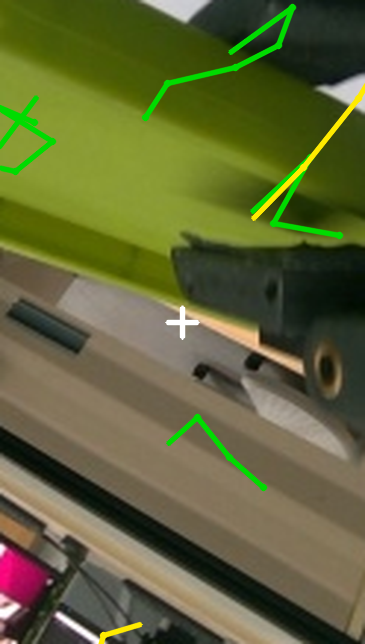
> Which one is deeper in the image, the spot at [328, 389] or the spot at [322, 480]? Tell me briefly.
The spot at [322, 480], by depth.
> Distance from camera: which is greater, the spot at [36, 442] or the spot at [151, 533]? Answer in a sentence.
The spot at [36, 442] is further.
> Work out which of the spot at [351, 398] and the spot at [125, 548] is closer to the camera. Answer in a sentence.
It looks like the spot at [351, 398] is nearer.
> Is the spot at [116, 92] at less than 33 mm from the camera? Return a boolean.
false
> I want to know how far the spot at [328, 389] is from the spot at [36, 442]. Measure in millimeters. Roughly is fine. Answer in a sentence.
My estimate is 1462 mm.
